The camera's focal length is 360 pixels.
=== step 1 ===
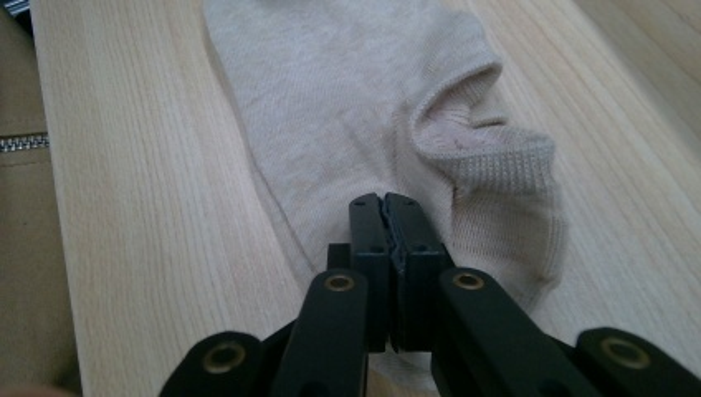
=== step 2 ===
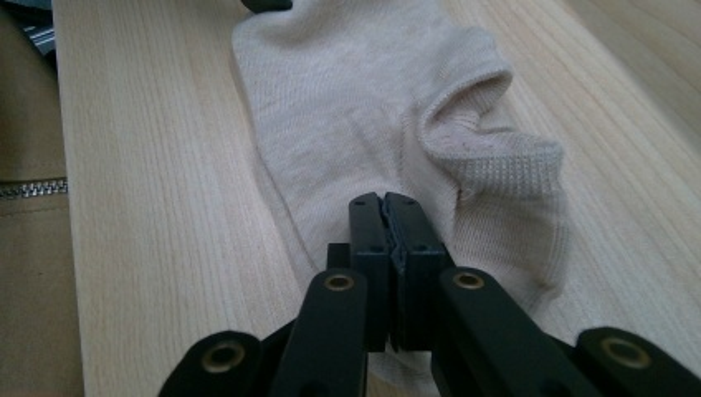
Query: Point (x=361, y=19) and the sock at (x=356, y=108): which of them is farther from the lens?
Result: Point (x=361, y=19).
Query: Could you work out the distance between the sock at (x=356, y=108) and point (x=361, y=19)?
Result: 5 centimetres.
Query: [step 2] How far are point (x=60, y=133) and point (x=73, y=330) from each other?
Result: 8 centimetres.
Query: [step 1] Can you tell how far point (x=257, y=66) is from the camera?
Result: 14 centimetres.
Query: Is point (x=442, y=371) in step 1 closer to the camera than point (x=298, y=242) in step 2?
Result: Yes.
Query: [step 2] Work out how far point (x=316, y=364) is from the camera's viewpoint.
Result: 5 centimetres.
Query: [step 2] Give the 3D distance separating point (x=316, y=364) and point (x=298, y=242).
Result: 7 centimetres.
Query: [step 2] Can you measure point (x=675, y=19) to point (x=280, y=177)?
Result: 16 centimetres.
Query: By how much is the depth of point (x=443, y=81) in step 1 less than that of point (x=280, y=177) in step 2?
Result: 2 centimetres.
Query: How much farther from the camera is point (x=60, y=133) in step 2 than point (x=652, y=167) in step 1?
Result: 3 centimetres.
